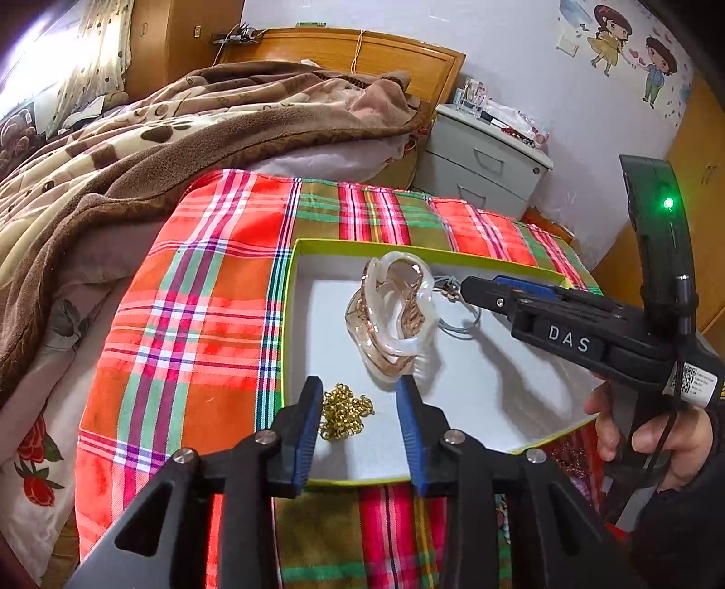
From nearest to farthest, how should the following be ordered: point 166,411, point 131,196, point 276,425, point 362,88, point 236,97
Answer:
point 276,425
point 166,411
point 131,196
point 236,97
point 362,88

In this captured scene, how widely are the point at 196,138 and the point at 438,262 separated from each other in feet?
1.24

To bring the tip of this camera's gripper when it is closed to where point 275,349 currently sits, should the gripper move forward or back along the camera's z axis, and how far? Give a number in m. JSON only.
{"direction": "forward", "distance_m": 0.034}

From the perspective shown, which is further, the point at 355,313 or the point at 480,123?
the point at 480,123

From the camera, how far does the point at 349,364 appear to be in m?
0.17

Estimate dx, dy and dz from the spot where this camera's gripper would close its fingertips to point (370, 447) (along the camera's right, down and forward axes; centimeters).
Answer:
(0.7, 3.8, 0.7)

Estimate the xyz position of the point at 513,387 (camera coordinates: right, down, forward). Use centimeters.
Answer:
(11.5, 5.6, 17.8)

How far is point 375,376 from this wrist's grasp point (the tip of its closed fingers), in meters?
0.04

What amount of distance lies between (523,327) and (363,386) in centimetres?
9.4

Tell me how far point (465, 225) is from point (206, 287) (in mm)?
272

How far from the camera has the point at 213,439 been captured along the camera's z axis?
4.76 inches

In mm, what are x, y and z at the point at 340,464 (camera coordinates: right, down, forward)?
(-9, 79, 129)

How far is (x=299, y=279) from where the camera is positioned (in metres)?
0.20

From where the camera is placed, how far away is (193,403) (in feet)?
0.42

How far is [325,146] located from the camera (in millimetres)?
441

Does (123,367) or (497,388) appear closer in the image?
(123,367)

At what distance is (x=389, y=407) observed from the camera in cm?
15.4

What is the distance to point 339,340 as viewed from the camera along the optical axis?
0.18 meters

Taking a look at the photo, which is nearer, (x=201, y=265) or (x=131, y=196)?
(x=201, y=265)

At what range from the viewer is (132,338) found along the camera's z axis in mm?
139

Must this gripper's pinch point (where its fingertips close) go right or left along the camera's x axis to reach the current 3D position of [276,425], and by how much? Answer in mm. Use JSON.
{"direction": "left", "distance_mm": 27}

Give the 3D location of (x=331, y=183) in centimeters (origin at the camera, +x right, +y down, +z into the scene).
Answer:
(-3.1, -14.7, 29.7)

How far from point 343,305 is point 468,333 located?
0.319 feet

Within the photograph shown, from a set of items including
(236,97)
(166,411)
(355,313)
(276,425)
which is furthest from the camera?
(236,97)

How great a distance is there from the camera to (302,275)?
200 millimetres

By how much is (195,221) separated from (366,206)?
0.568 feet

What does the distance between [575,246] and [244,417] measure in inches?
57.17
